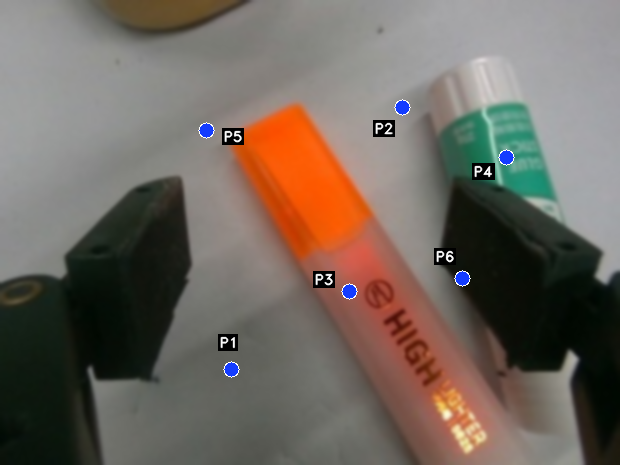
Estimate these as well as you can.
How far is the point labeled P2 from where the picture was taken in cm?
Depth: 13.7 cm.
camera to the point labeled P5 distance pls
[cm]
12.6 cm from the camera.
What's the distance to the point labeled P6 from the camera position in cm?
About 9.3 cm.
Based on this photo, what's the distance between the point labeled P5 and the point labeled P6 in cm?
It comes to 8.4 cm.
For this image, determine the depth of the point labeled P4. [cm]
10.9 cm.
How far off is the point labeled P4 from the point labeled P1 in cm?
It comes to 9.1 cm.
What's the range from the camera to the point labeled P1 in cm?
It's roughly 11.2 cm from the lens.
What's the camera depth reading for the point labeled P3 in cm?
About 10.7 cm from the camera.
